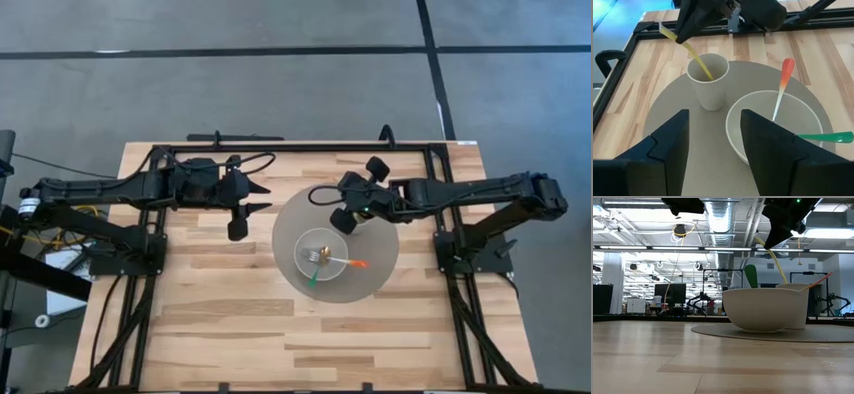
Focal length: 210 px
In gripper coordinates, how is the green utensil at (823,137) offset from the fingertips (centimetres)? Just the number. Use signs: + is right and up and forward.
+17.9, -12.5, +16.5
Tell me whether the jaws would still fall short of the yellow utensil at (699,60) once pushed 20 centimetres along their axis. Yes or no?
yes
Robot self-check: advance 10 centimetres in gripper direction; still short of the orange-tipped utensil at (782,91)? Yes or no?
yes
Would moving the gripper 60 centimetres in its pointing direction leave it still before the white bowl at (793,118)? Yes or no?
no
